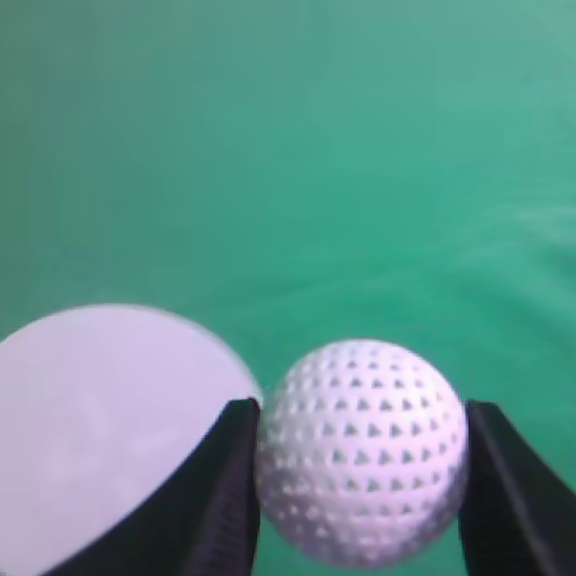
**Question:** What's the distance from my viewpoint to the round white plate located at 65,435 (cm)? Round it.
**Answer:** 25 centimeters

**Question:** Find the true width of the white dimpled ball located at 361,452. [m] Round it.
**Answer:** 0.03 meters

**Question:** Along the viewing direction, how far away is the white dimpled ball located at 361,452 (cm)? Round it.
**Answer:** 10 centimeters

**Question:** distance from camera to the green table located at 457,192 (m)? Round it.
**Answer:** 0.27 meters

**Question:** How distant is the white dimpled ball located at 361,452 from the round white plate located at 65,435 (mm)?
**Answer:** 186 millimeters

